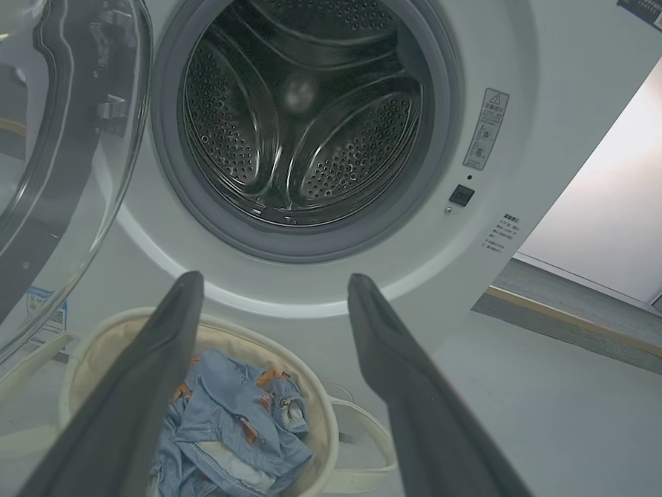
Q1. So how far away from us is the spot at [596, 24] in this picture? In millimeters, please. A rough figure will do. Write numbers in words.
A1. Three hundred forty-nine millimetres

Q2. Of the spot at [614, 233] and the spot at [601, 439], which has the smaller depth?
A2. The spot at [601, 439]

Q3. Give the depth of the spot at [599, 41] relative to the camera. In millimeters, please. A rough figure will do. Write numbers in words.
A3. Three hundred fifty-six millimetres

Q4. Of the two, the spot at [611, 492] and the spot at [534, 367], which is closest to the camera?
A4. The spot at [611, 492]

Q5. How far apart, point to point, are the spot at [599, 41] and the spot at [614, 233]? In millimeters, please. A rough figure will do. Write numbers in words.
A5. One thousand five hundred fourteen millimetres

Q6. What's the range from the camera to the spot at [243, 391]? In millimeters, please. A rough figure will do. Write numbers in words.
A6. Four hundred thirteen millimetres

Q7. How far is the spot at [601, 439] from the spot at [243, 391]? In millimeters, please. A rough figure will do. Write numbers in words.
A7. One thousand fifty-four millimetres

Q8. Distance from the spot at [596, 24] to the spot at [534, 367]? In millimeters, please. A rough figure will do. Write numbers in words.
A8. One thousand sixty-seven millimetres

